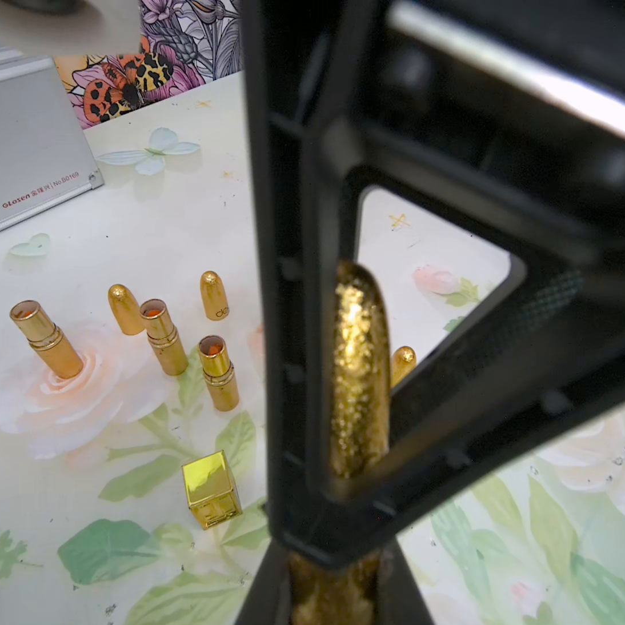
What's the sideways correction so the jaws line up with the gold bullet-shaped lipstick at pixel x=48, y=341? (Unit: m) 0.193 metres to the left
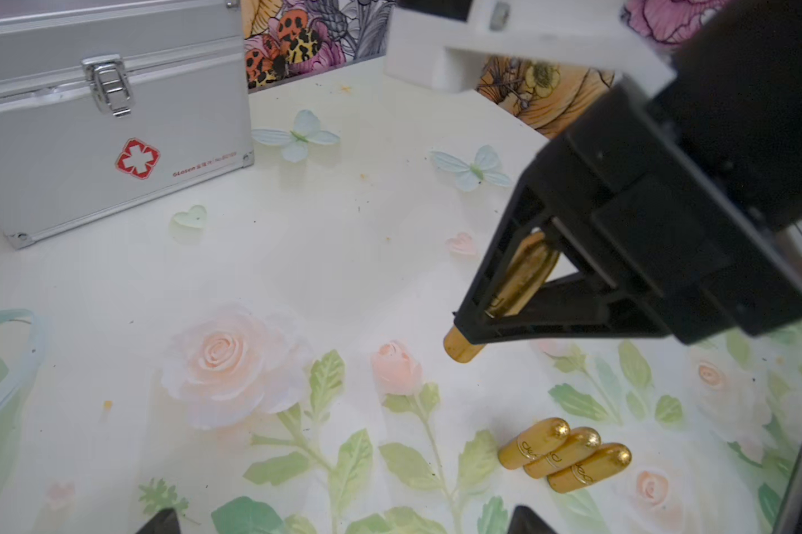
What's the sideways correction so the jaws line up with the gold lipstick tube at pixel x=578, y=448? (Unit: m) 0.152 metres to the right
